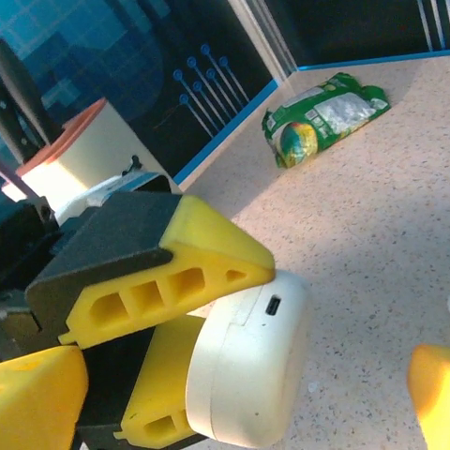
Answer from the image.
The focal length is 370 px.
Prompt: What would the coordinates of the green packet be in the camera's reference frame (x right, y down, z forward), in metres?
Response: (0.118, -0.154, 0.475)

